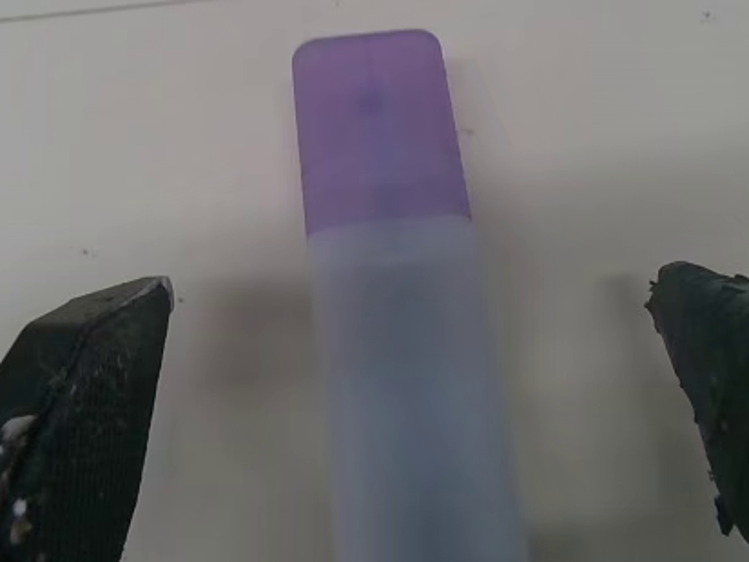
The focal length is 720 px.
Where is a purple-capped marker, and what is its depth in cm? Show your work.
Location: (403, 343)
Edges: (321, 362), (494, 346)
Apparent span = √((494 - 321)² + (362 - 346)²) = 174 px
Actual span ≈ 2.7 cm
Distance from the camera = focal length × actual span / apparent span = 720 × 2.7 / 174 = 11.2 cm
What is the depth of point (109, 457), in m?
0.077
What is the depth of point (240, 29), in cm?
15.8
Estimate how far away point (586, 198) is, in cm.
13.4
